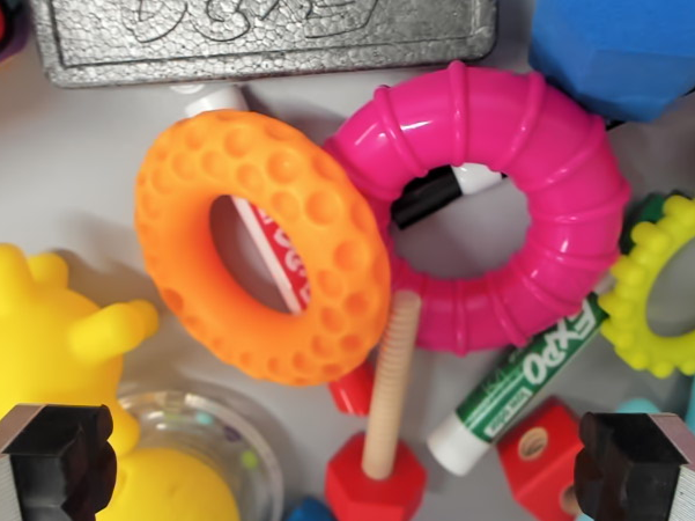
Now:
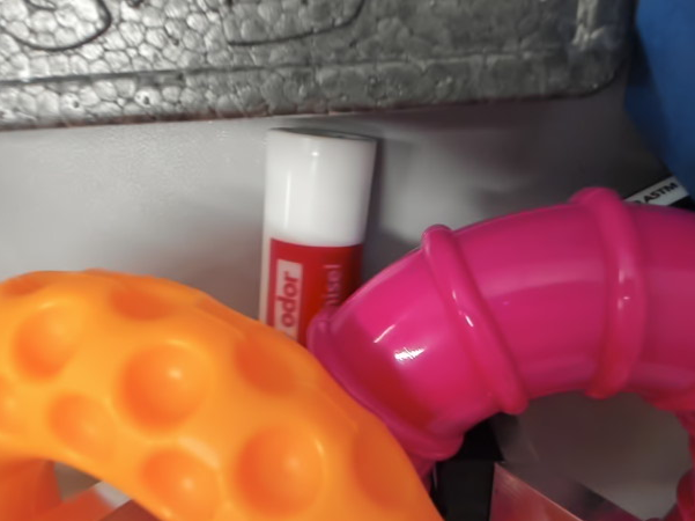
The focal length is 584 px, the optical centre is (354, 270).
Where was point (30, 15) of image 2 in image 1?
[211, 24]
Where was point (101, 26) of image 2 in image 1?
[245, 29]
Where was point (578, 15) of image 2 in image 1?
[472, 21]
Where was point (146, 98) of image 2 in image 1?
[266, 65]
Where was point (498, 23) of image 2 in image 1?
[434, 26]
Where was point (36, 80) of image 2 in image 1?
[212, 56]
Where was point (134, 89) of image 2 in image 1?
[261, 60]
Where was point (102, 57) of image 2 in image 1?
[244, 44]
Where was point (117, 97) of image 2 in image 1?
[252, 64]
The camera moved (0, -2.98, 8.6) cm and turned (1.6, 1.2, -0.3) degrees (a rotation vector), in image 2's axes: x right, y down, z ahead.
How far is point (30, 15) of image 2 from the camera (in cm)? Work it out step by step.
Match in image 1: (211, 24)
Lens distortion: small
With the camera's turn undone = (211, 24) rotated by (-1.6, -1.2, 0.3) degrees = (201, 41)
Shift in x = 201 − 30 = 171 px
Pixels from centre = 201 − 354 = -153 px
Depth = (focal length × move right − pixels from centre × move ahead) ÷ shift = (584 × 0 − (-153) × 8.6) ÷ 171 = (0 − (-1315.8)) ÷ 171 = 1315.8 ÷ 171 = 7.7 cm
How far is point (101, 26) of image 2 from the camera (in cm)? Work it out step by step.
Match in image 1: (245, 29)
Lens distortion: small
With the camera's turn undone = (245, 29) rotated by (-1.6, -1.2, 0.3) degrees = (235, 46)
Shift in x = 235 − 101 = 134 px
Pixels from centre = 235 − 354 = -119 px
Depth = (focal length × move right − pixels from centre × move ahead) ÷ shift = (584 × 0 − (-119) × 8.6) ÷ 134 = (0 − (-1023.4)) ÷ 134 = 1023.4 ÷ 134 = 7.6 cm
